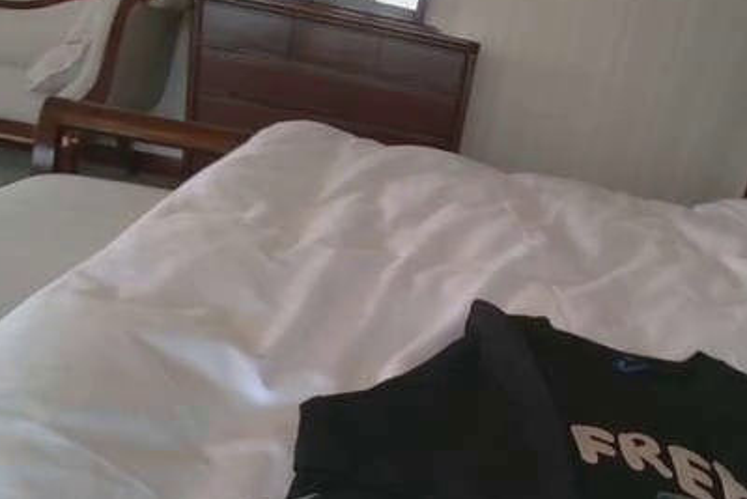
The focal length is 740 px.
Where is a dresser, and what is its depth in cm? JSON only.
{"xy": [275, 58], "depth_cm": 299.0}
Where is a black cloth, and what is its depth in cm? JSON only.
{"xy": [525, 451], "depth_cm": 49.8}
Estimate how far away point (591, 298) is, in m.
0.860
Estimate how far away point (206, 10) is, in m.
2.901
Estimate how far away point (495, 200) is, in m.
1.270
